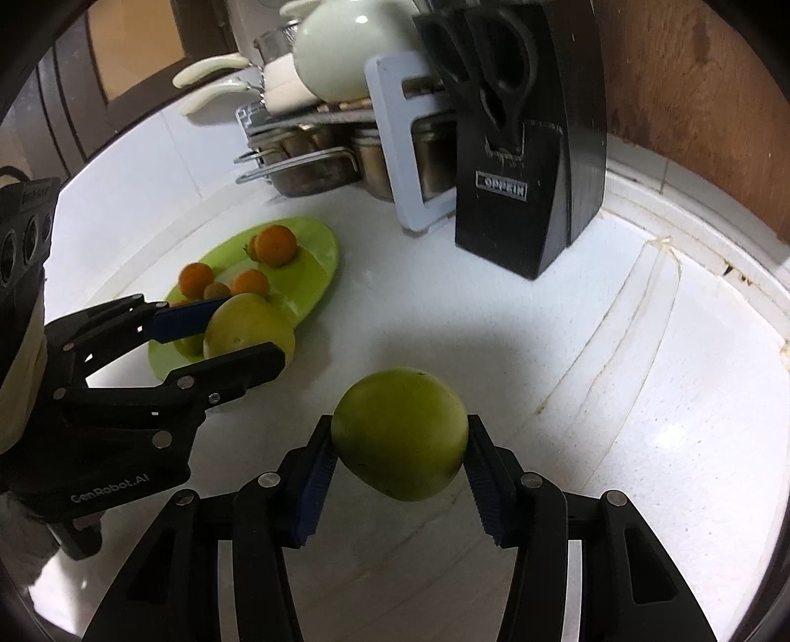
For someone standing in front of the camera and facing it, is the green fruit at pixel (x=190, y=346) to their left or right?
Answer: right
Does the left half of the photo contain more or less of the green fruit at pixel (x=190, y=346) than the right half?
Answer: more
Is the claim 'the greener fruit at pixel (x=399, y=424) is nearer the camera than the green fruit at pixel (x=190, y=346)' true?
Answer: yes
